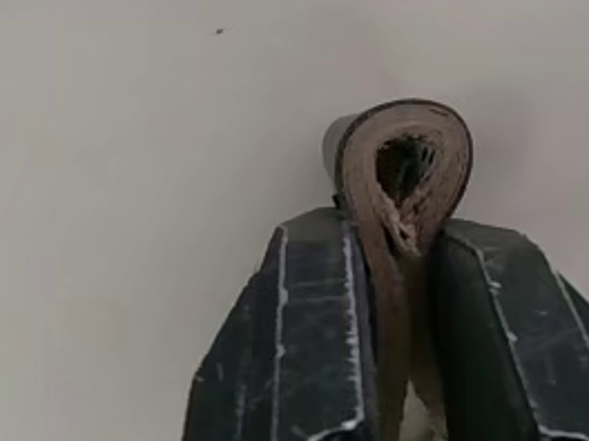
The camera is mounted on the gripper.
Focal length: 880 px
At what distance from the camera does the small black tape roll located at x=402, y=161 appear? [cm] Number only. -> 10.6
How far is it from the point at x=41, y=226 over to the point at x=88, y=304? [cm] Number only. -> 1.2
The point at x=41, y=226 — depth? [cm] Number only. -> 11.6
